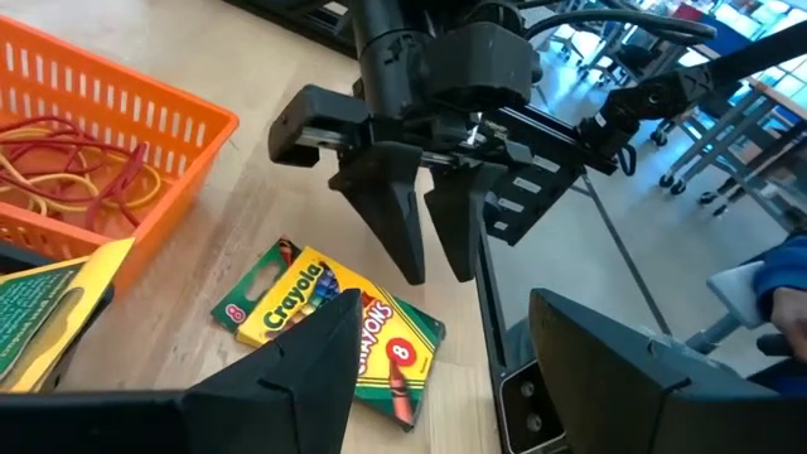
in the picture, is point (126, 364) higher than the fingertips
no
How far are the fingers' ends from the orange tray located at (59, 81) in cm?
25.1cm
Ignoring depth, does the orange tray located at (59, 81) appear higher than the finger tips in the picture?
yes
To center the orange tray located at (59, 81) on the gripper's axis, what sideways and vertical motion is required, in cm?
left by 20.1cm; up by 5.7cm
